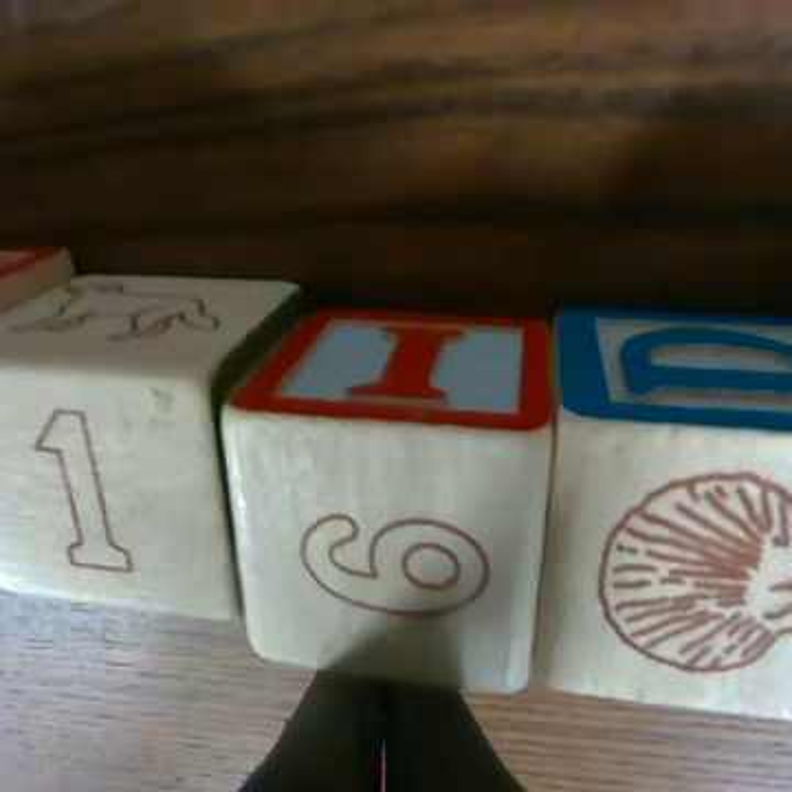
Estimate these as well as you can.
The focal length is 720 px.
Planning a pinch grasp on the red-faced block at (390, 416): how wide is it (m)?
Answer:
about 0.028 m
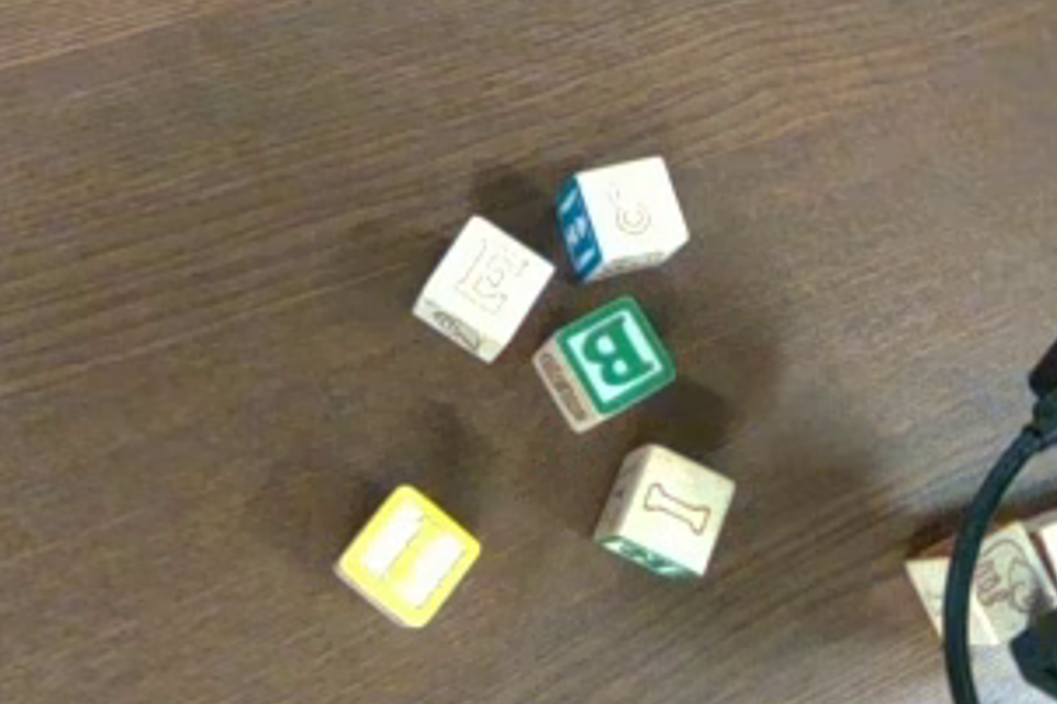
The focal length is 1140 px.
Planning a pinch grasp on the yellow-faced cube: how wide is it (m)?
Answer:
about 0.030 m
